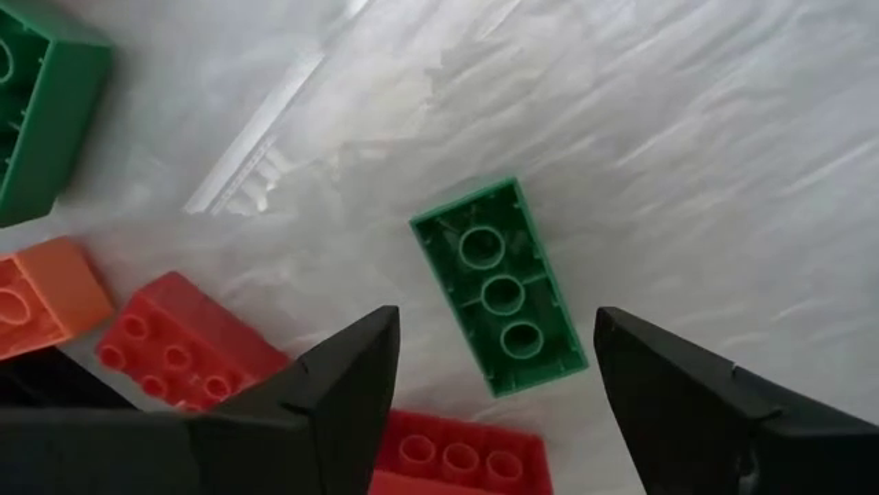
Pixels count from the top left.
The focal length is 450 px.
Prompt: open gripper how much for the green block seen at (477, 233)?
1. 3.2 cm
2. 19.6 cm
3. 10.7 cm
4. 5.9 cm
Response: 1.

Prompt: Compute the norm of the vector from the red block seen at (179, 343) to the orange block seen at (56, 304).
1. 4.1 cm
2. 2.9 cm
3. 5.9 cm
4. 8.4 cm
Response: 1.

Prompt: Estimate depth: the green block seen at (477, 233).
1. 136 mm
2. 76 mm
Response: 1.

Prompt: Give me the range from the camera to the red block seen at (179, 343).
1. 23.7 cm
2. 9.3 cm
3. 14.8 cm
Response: 3.

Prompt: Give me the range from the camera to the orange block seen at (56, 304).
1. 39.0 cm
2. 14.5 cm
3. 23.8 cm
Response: 2.

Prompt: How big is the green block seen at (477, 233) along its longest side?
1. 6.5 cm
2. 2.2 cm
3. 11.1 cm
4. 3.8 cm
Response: 1.

